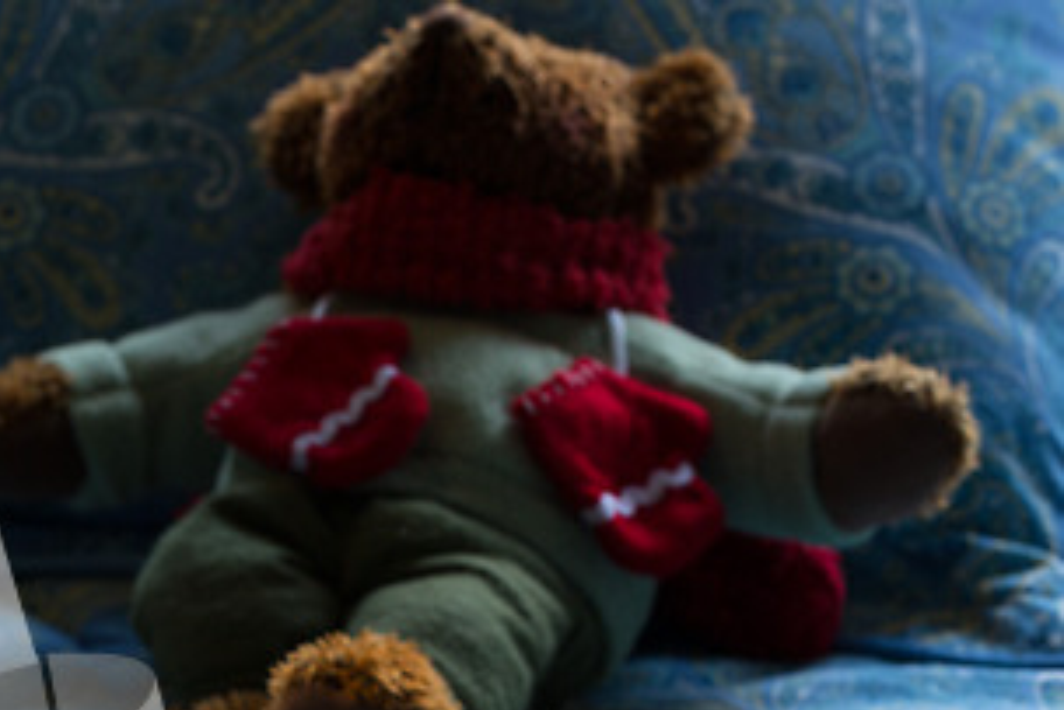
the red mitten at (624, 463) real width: 4 cm
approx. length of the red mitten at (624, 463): 6 cm
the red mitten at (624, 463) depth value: 81 cm
